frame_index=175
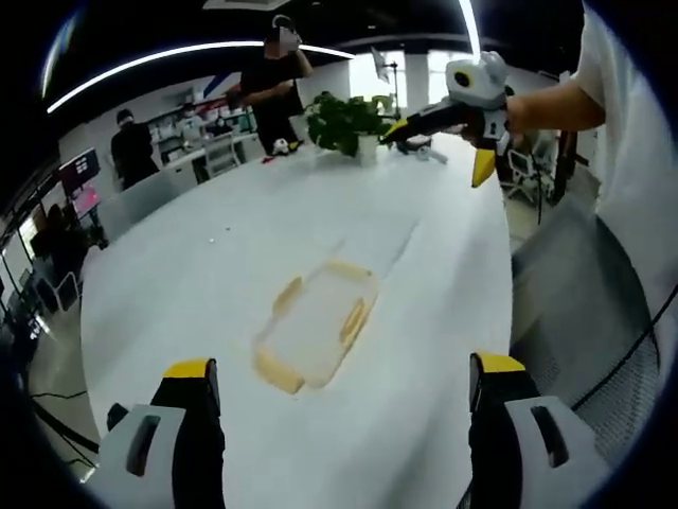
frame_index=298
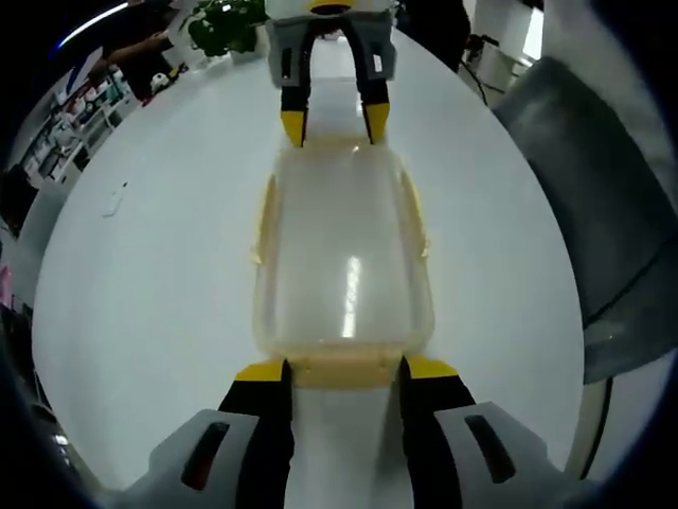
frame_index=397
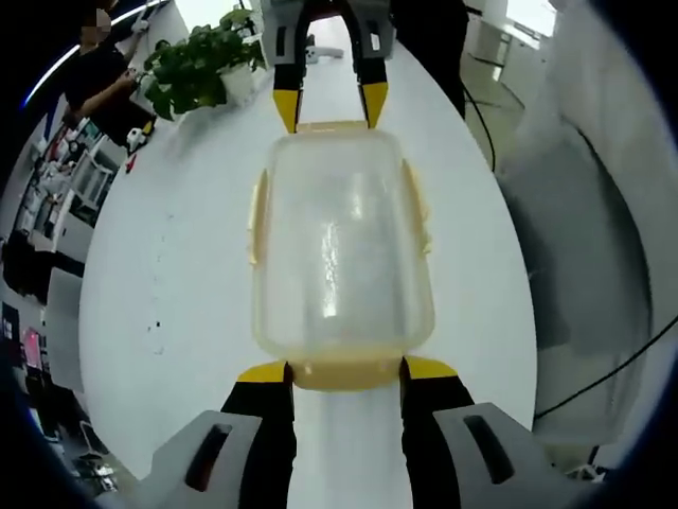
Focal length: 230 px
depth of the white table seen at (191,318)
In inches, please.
10.8
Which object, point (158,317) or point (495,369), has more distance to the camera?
point (158,317)
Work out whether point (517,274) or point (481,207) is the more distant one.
point (481,207)
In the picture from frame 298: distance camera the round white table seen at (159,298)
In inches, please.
5.5
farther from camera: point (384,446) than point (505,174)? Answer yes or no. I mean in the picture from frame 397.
No.
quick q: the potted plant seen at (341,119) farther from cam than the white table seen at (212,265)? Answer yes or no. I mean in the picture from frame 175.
Yes.
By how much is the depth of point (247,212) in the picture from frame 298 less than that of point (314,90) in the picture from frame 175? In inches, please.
201.0
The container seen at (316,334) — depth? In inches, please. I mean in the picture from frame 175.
10.3
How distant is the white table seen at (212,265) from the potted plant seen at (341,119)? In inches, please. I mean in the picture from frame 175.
24.1
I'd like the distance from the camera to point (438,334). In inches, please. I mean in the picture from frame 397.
9.3
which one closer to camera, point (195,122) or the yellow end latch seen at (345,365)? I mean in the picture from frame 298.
yellow end latch seen at (345,365)
